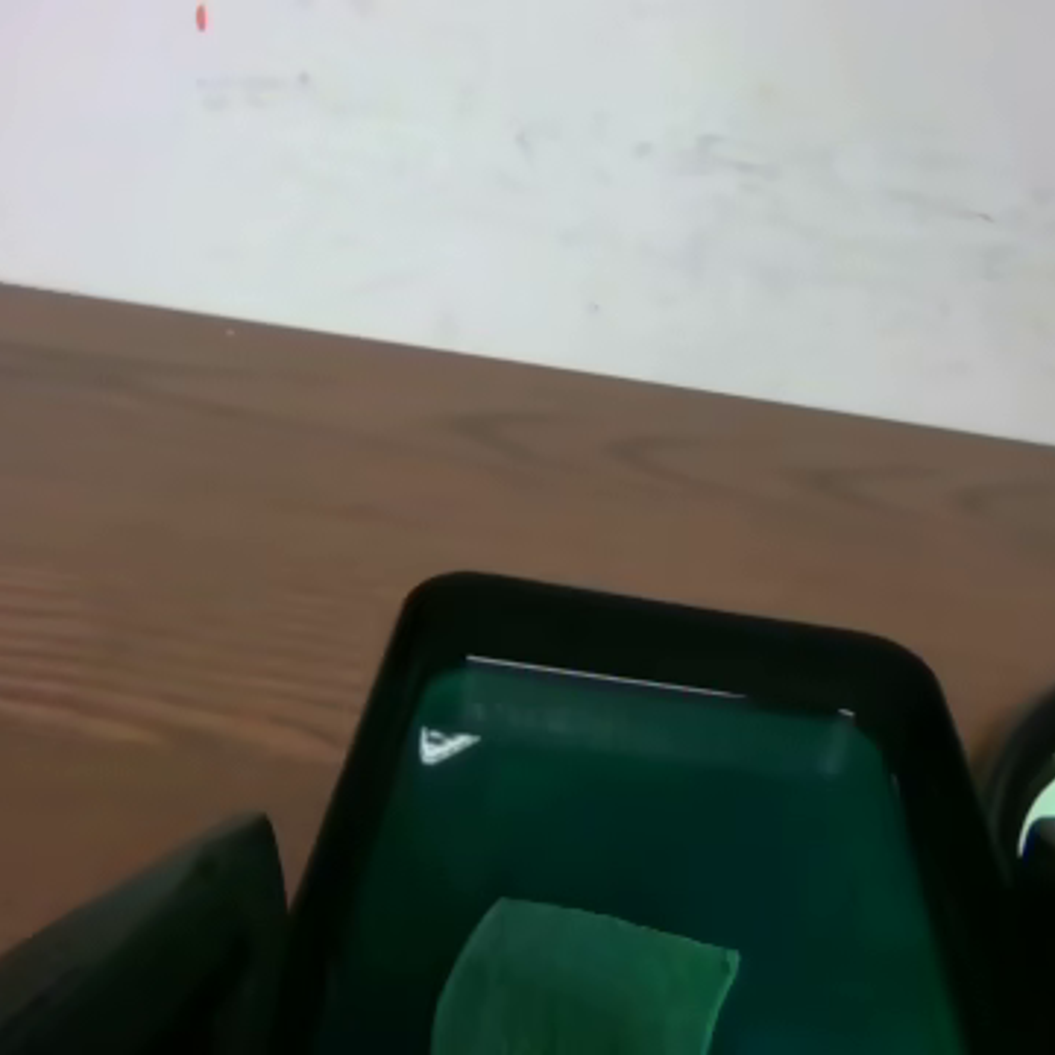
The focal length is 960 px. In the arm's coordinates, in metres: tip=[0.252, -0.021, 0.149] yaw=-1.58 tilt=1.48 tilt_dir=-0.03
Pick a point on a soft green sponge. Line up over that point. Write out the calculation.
Soft green sponge: pixel (572, 983)
Spot straight below the gripper: below the image
Gap right in the image ≈ 0.008 m
Gap up in the image ≈ 0.072 m
Image right, in the arm's axes = (cos(yaw), sin(yaw)) = (cos(-1.58), sin(-1.58)) = (-0.009, -1.000)
Image up, in the arm's axes = (-sin(yaw), cos(yaw)) = (1.000, -0.009)
Move = gap right * image right + gap up * image up = 0.008 * (-0.009, -1.000) + 0.072 * (1.000, -0.009) = (0.072, -0.009) m
New position = tip + move = (0.252, -0.021) + (0.072, -0.009) = (0.324, -0.030) m
Length of the move = sqrt(0.072^2 + (-0.009)^2) = 0.073 m
Lined up already (within 0.02 m)? 0.073 >= 0.02, so no
